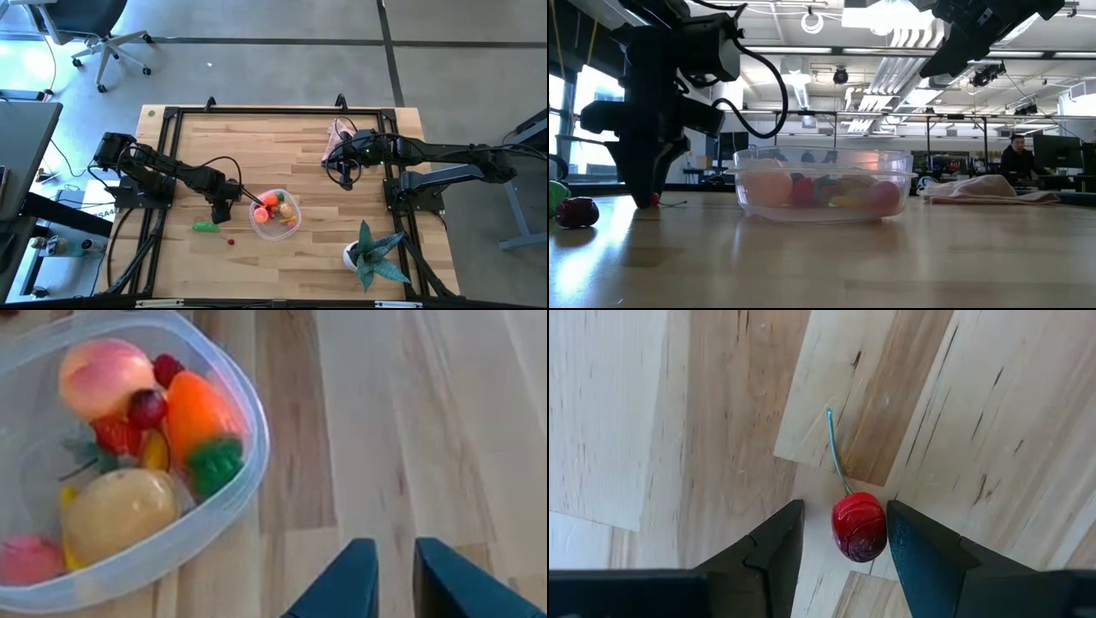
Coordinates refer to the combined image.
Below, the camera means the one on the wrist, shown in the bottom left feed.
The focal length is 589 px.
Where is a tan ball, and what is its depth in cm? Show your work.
Position in the image: (122, 504)
Edge pixels: (60, 533), (176, 491)
Size in the image = sqrt((176 - 60)**2 + (533 - 491)**2) = 123 px
Real size ~ 5.8 cm
Distance = focal length * real size / size in the image = 589 * 5.8 / 123 = 27.8 cm
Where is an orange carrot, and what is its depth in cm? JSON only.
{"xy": [203, 412], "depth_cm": 33.1}
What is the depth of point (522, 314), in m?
0.431
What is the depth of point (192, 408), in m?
0.332
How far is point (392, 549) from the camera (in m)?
0.323
